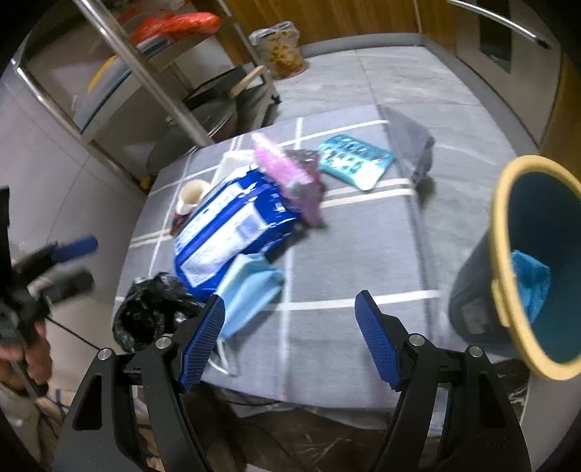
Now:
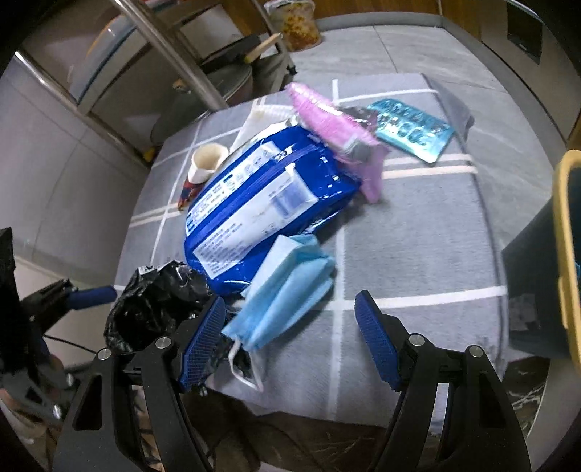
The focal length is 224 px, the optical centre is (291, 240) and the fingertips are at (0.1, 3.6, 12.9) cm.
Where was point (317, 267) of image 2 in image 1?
[264, 277]
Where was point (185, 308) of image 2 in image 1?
[172, 308]
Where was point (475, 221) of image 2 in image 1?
[404, 236]
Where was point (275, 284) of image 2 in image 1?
[232, 290]
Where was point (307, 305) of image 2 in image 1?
[258, 307]
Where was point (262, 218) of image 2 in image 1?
[229, 242]
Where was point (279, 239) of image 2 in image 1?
[239, 256]
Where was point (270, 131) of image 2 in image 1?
[236, 175]
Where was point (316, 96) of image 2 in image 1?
[271, 143]
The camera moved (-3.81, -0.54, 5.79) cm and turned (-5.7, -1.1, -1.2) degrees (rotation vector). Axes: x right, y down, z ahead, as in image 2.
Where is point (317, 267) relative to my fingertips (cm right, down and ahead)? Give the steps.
In image 1: (264, 277)
Lens distortion: small
Without the rotation = (264, 277) rotated by (5.7, 1.1, 1.2) degrees = (268, 254)
Parallax in x = 268 − 317 = -49 px
Pixels from centre = 268 − 291 = -23 px
Depth = (focal length × move right − pixels from centre × move ahead) / parallax = (224 × (-3.81) − (-23) × 5.79) / (-49) = (-853.44 − (-133.17)) / (-49) = -720.27 / (-49) = 14.7 cm
Right of the camera = (x − centre x) × depth / focal length = (317 − 291) × 14.7 / 224 = 1.7 cm
Down from the camera = (y − centre y) × depth / focal length = (267 − 240) × 14.7 / 224 = 1.8 cm
From the fingertips = (right, down, depth) − fingertips = (1.7, 1.8, 14.7) − (0.1, 3.6, 12.9) = (1.6, -1.8, 1.8) cm
Between the fingers? no
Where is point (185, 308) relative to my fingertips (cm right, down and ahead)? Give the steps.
In image 1: (172, 308)
Lens distortion: too large to triangulate
Estimated depth ≈ 15.0 cm
Right of the camera ≈ -8.0 cm
Down from the camera ≈ 5.1 cm
From the fingertips = (right, down, depth) − fingertips = (-8.0, 5.1, 15.0) − (0.1, 3.6, 12.9) = (-8.1, 1.5, 2.1) cm
Between the fingers? no
